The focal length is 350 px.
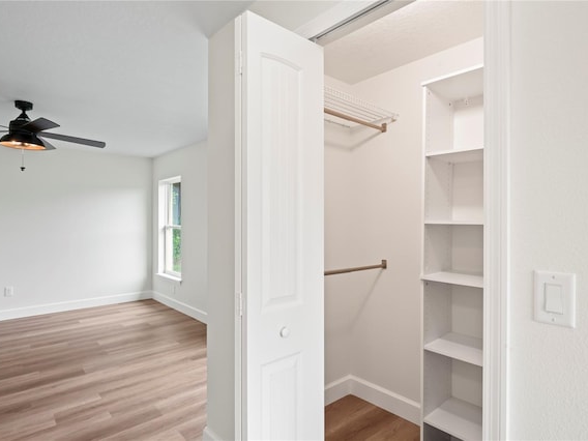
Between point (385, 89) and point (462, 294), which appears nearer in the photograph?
point (462, 294)

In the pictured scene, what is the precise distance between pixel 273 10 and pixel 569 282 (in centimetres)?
163

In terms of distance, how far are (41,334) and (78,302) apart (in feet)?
4.10

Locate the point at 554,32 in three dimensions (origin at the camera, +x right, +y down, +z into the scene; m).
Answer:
(0.59, -0.42, 0.78)

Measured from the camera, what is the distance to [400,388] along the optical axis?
2.36 metres

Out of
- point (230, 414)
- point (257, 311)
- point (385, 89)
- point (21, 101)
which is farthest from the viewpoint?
point (21, 101)

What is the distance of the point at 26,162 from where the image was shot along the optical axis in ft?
16.7

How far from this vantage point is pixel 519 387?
83 centimetres

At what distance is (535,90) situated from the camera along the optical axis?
0.81m

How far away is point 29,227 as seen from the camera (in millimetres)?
5137

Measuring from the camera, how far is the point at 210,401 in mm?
1985

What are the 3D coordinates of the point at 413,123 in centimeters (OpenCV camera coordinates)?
(79, -64, 230)

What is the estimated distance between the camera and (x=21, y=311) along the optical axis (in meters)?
5.05

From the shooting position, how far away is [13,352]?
3.74 m

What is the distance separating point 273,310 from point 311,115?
2.68 feet

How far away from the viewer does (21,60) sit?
2.42 meters

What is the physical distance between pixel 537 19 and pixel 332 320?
210cm

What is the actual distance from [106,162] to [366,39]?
5.12 metres

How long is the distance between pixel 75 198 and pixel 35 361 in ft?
9.15

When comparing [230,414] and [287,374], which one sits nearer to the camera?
[287,374]

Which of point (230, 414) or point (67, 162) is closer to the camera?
point (230, 414)

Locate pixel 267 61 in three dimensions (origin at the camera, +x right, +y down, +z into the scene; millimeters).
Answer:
(-99, -596, 1318)

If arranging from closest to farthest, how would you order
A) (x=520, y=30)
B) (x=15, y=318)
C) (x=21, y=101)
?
1. (x=520, y=30)
2. (x=21, y=101)
3. (x=15, y=318)
